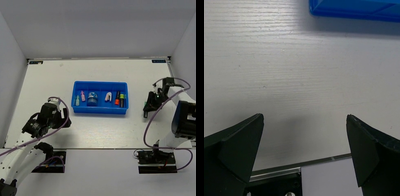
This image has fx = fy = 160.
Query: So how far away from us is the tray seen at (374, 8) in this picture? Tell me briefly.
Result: 0.188 metres.
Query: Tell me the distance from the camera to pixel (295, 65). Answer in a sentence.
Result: I'd say 0.233 metres.
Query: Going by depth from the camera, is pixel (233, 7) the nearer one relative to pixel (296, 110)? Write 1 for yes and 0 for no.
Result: 1
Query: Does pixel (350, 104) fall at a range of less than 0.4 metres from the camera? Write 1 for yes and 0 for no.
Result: 1
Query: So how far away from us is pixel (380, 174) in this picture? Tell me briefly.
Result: Estimated at 0.074 metres.
